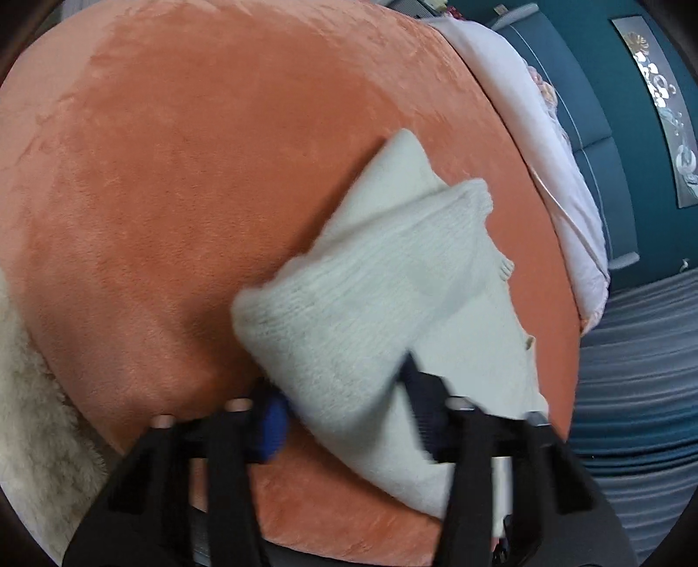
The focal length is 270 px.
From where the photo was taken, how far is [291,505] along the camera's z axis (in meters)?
0.11

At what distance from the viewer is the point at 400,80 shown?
25.9 centimetres

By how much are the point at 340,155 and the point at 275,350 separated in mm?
140

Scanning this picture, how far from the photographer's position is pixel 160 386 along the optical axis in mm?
88

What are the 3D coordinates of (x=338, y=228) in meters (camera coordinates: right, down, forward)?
(-0.005, -0.028, 0.130)

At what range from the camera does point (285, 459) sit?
11.7 cm

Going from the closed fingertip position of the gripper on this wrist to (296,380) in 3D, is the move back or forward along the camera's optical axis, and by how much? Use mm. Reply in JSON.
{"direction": "back", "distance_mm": 38}

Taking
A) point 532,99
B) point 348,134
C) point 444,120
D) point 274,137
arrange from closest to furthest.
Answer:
1. point 274,137
2. point 348,134
3. point 444,120
4. point 532,99

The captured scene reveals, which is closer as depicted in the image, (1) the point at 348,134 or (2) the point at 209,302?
(2) the point at 209,302

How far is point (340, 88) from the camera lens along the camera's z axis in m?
0.18

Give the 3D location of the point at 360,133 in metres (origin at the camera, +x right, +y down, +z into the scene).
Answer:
(0.009, -0.120, 0.188)

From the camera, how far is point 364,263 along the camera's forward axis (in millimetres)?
109

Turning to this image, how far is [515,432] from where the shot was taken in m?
0.06

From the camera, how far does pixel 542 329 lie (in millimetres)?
452

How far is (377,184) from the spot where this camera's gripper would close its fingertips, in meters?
0.10

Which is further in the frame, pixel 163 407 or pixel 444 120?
pixel 444 120

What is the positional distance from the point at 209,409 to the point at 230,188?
0.10 m

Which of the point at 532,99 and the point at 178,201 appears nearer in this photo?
the point at 178,201

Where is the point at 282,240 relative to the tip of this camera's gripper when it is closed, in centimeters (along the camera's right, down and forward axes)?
(-3.3, -5.7, 0.3)

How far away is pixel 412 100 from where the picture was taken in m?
0.26

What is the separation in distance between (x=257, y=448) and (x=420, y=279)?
0.11 m

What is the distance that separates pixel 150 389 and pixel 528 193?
2.724 ft

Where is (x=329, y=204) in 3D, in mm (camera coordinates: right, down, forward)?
(-11, -49, 156)

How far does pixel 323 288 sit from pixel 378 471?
0.10m

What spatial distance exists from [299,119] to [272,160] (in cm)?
4.4

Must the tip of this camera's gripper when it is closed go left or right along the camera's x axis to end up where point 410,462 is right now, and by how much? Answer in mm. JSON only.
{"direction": "right", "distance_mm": 35}

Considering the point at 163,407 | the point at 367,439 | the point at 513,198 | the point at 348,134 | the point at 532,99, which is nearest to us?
the point at 163,407
